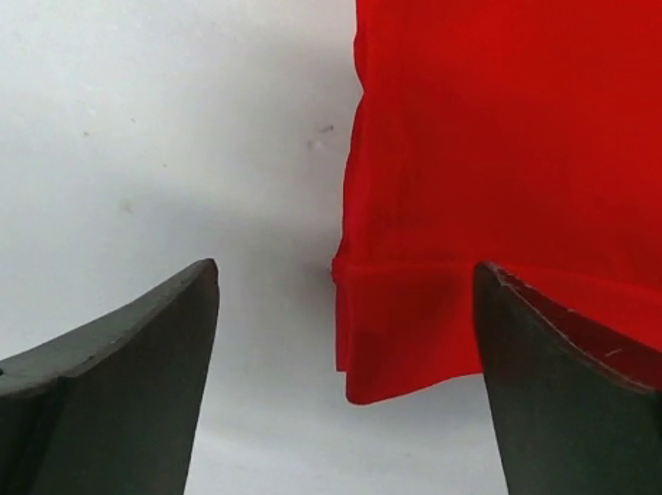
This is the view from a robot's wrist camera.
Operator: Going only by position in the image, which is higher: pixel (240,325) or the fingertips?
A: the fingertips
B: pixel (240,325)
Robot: A
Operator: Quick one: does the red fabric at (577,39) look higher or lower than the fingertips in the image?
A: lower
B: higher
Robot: B
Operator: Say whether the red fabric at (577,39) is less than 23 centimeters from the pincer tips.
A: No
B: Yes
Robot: B
